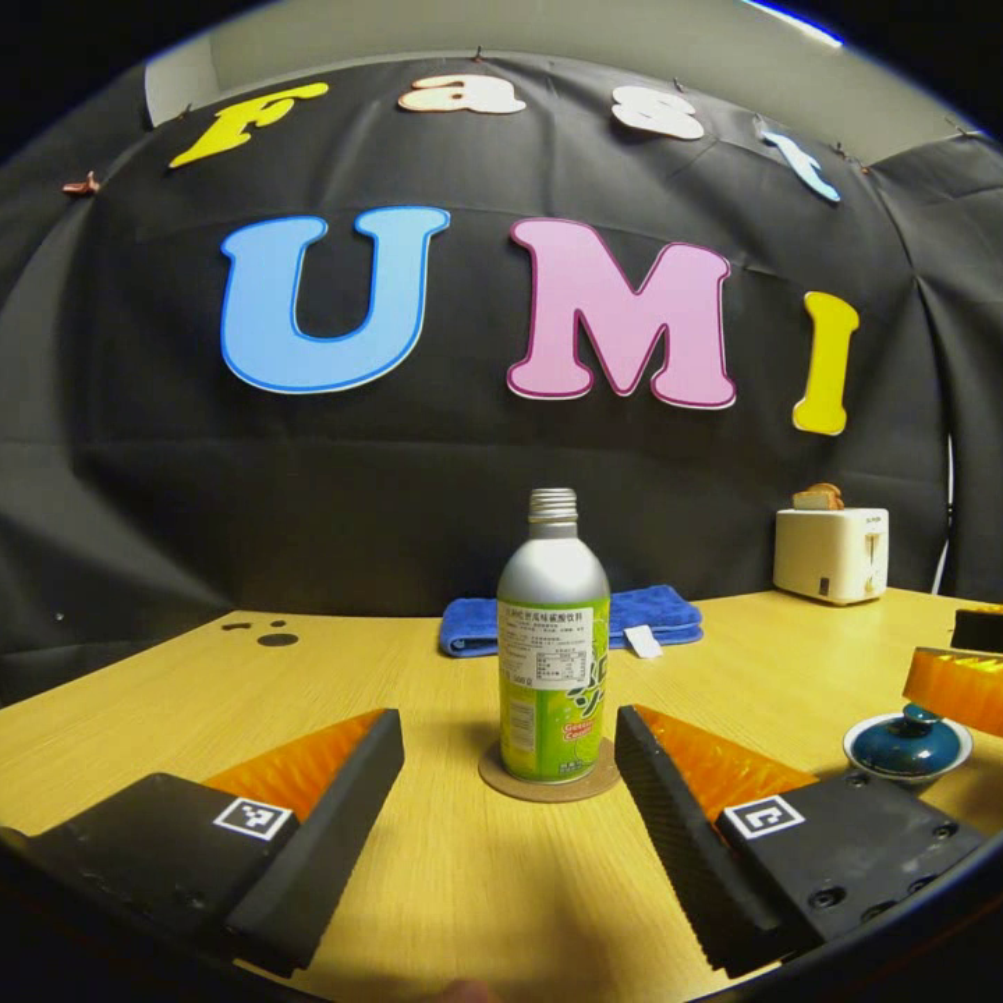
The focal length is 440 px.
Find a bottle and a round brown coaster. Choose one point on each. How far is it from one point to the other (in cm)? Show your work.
Bottle: pixel (549, 582), depth: about 22.0 cm
Round brown coaster: pixel (581, 789), depth: about 22.3 cm
Gap in the image plane: about 15.6 cm
Depth gap = 22.3 - 22.0 = 0.3 cm
Total distance = sqrt(gap in the image plane^2 + depth gap^2) = sqrt(15.6^2 + 0.3^2) = 15.6 cm
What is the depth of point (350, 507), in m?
0.57
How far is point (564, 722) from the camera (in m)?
0.22
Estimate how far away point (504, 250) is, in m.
0.52
